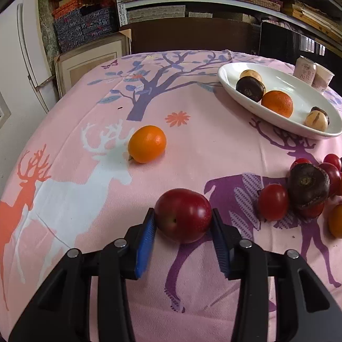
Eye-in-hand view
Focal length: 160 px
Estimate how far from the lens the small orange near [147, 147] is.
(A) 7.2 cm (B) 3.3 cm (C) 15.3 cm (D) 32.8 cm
(C)

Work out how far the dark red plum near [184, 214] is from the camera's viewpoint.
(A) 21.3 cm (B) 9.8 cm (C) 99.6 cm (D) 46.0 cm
(B)

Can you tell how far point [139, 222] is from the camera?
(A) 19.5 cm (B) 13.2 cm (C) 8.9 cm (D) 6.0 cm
(B)

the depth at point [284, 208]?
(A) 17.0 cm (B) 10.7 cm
(B)

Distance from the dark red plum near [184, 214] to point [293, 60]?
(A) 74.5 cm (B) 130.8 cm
(B)

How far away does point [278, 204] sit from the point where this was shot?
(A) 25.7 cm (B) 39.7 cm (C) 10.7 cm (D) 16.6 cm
(C)

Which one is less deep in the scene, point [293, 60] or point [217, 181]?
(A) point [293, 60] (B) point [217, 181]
(B)

